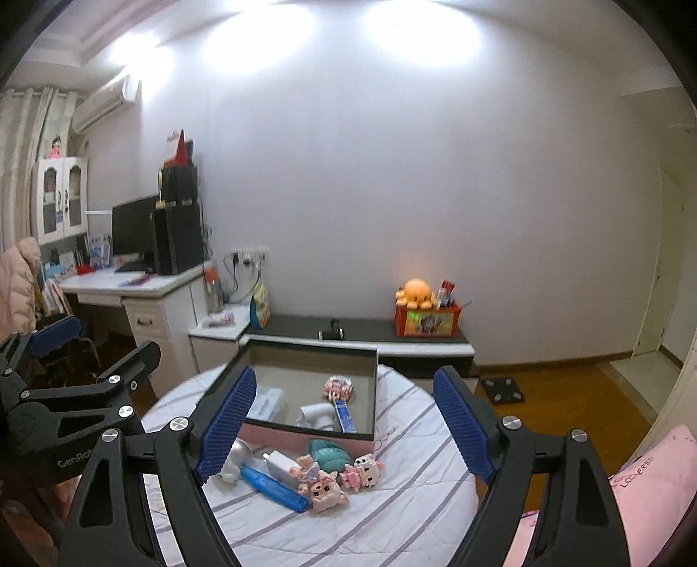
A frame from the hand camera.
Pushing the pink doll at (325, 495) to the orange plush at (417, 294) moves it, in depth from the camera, farther
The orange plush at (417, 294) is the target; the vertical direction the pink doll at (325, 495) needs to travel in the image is up.
